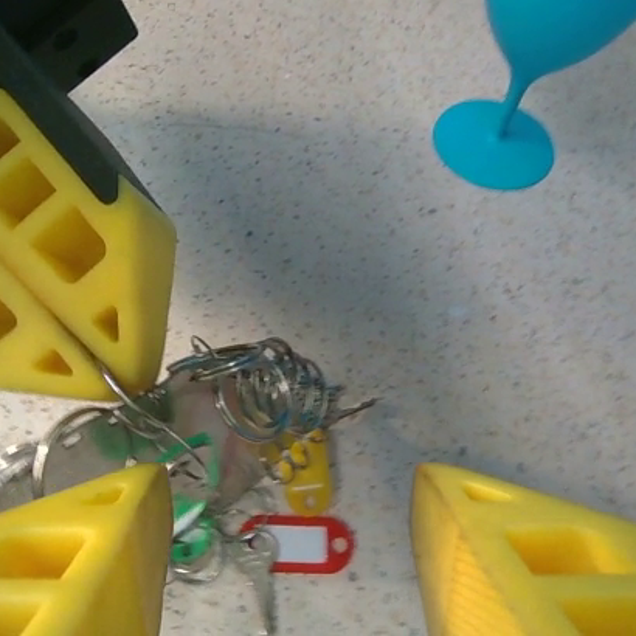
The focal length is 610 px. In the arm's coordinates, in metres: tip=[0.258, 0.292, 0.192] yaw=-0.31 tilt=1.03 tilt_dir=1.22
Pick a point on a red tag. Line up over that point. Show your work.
Red tag: at (315, 543)
Where the gripper would land: (267, 595)
Offset right in the picture ≈ 0.020 m
Offset up in the picture ≈ 0.019 m
Picture right, in the arm's axes = (cos(yaw), sin(yaw)) = (cos(-0.31), sin(-0.31)) = (0.952, -0.305)
Picture up, in the arm's axes = (-sin(yaw), cos(yaw)) = (0.305, 0.952)
Move = offset right × picture right + offset up × picture up = 0.020 × (0.952, -0.305) + 0.019 × (0.305, 0.952) = (0.025, 0.012) m
New position = tip + move = (0.258, 0.292) + (0.025, 0.012) = (0.283, 0.304) m
Length of the move = √(0.025² + 0.012²) = 0.028 m
Lined up before the move (within 0.02 m)? 0.028 ≥ 0.02, so no
